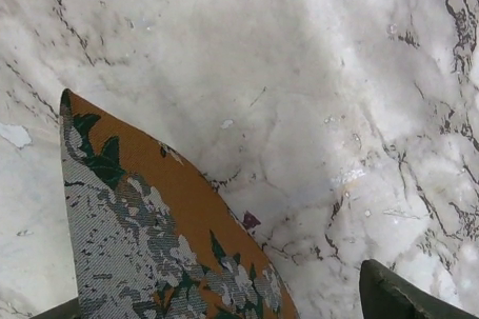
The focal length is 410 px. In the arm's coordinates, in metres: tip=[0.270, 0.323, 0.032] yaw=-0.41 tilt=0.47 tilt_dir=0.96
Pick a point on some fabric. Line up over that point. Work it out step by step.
Fabric: pixel (184, 301)
Spot straight below the gripper: (259, 268)
Offset right in the picture: about -0.020 m
Offset up in the picture: about 0.020 m, after correcting for the viewing angle (in raw pixels, the point is below the landing spot)
Picture right, in the arm's axes = (cos(yaw), sin(yaw)) = (cos(-0.41), sin(-0.41)) = (0.917, -0.399)
Picture up, in the arm's axes = (-sin(yaw), cos(yaw)) = (0.399, 0.917)
Move = offset right * picture right + offset up * picture up = -0.020 * (0.917, -0.399) + 0.020 * (0.399, 0.917) = (-0.010, 0.026) m
New position = tip + move = (0.270, 0.323) + (-0.010, 0.026) = (0.260, 0.349) m
Length of the move = sqrt((-0.010)^2 + 0.026^2) = 0.028 m
Lined up to begin with (within 0.02 m)? 0.028 >= 0.02, so no
